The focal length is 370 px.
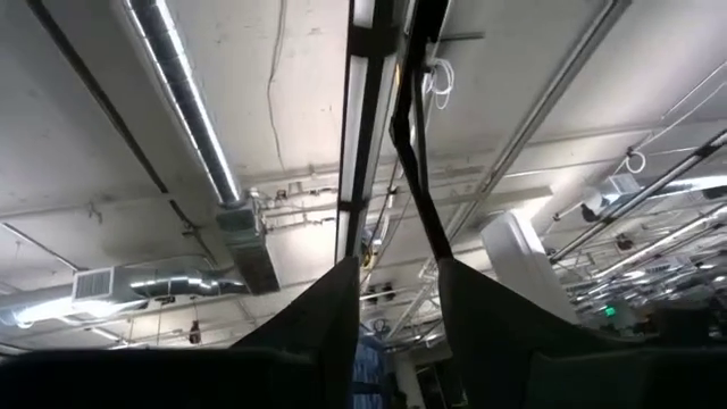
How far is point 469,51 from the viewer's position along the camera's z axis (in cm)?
229.5

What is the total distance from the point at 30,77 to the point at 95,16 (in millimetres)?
541

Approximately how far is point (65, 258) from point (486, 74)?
382.6 centimetres

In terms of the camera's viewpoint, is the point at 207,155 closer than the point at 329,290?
No

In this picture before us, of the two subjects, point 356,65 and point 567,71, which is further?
point 567,71

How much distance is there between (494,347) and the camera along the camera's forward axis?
7.1 cm

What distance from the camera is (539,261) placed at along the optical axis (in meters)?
3.619

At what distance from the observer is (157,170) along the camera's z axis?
2.750m

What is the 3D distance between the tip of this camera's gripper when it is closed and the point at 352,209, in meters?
2.228

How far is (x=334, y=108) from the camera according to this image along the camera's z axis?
8.343 ft

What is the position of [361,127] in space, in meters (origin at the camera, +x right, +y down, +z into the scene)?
(-0.023, -0.363, 1.672)

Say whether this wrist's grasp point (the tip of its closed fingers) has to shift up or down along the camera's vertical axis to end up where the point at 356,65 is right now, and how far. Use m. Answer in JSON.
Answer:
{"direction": "up", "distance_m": 0.560}

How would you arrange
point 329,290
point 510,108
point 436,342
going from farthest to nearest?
point 436,342 > point 510,108 > point 329,290

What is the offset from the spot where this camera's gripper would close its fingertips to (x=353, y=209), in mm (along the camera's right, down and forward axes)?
(-92, -8, 2223)

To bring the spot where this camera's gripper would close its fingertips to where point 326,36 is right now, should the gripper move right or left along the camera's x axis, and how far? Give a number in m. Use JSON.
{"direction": "left", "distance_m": 0.242}

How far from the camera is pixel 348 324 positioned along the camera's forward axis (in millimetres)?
79

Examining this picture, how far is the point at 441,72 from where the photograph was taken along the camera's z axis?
94.16 inches

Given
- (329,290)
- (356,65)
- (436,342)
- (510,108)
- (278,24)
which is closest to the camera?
(329,290)

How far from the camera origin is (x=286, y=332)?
0.211ft

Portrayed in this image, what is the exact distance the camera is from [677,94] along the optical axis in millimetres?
2944

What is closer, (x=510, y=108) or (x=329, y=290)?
(x=329, y=290)

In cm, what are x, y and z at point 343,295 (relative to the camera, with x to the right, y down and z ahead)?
(-0.5, 1.9, 7.8)

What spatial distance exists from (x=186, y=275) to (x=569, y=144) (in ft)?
12.658

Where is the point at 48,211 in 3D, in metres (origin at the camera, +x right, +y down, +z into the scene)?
(-2.430, 0.030, 2.774)

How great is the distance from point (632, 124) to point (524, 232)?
1.365 metres

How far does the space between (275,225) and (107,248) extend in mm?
1513

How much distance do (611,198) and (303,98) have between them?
11.269 feet
